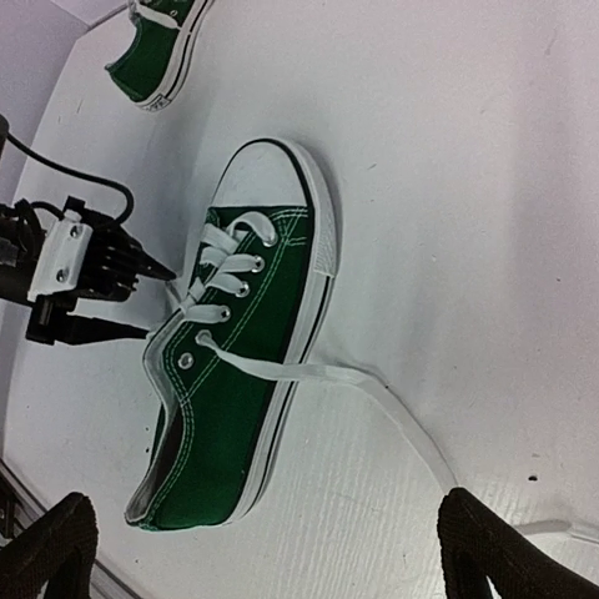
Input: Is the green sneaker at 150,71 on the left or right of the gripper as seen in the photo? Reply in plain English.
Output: Left, no doubt.
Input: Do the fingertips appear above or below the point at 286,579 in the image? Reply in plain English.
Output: The fingertips appear above the point at 286,579 in the image.
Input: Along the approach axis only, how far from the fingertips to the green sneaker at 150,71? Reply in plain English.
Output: 37.3 cm from the fingertips.
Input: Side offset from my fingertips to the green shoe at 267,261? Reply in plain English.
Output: Just about 0.2 cm to the left.
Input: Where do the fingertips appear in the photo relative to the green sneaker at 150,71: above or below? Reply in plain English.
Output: In the photo, the fingertips are below the green sneaker at 150,71.
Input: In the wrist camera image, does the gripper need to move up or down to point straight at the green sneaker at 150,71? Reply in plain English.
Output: I'd say up.
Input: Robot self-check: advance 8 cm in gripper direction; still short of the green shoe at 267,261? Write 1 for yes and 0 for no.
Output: 1
